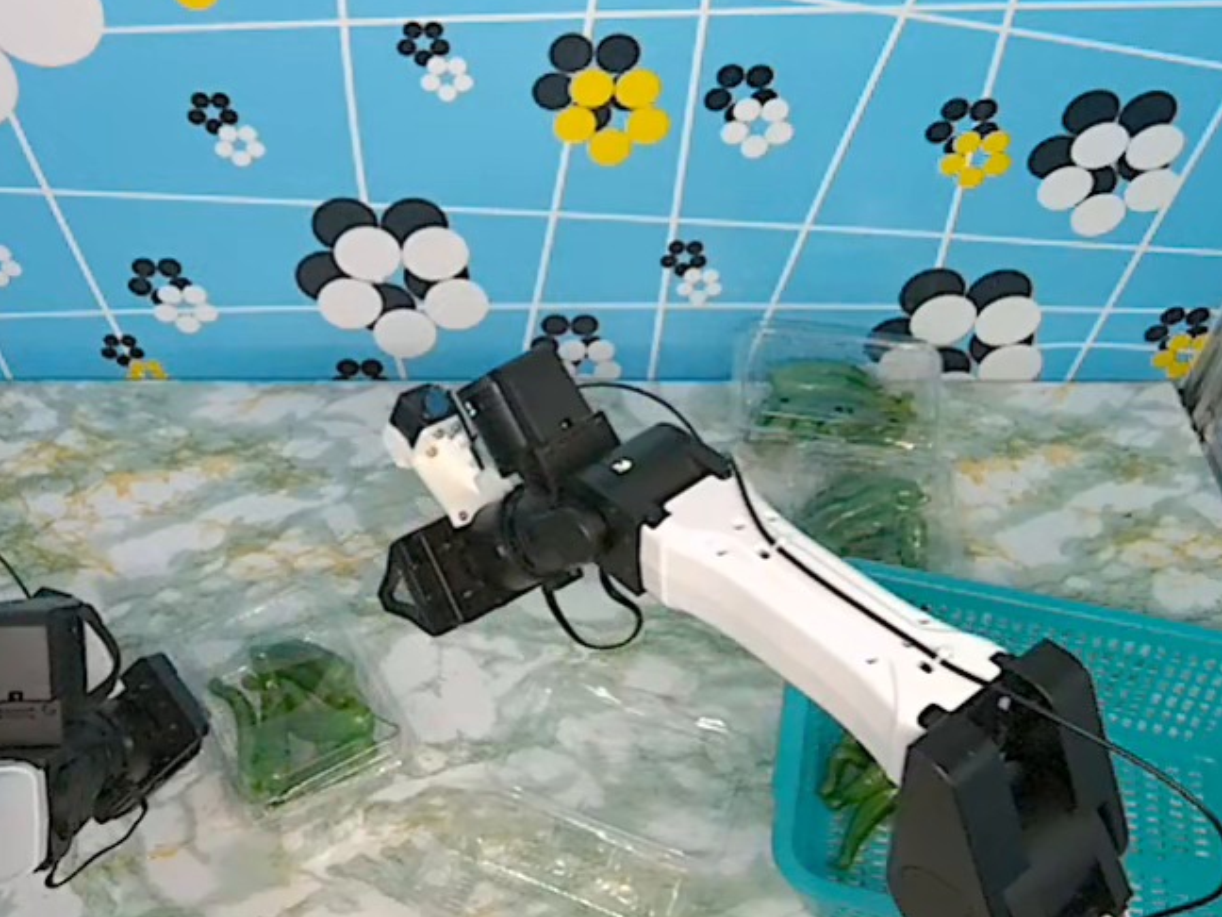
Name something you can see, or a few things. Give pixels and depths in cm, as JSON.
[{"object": "clear clamshell", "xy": [642, 891], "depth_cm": 92.8}]
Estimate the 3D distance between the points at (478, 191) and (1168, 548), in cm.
62.6
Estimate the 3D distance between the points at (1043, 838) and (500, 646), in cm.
50.9
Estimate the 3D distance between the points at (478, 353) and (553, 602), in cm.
43.1
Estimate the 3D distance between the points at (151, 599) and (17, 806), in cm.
42.7
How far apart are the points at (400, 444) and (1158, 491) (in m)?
0.679
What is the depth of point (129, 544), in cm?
112.8
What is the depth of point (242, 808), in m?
0.912
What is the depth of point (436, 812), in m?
0.983
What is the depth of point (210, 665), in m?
1.049
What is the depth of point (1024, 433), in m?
1.198
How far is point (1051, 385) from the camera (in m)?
1.244
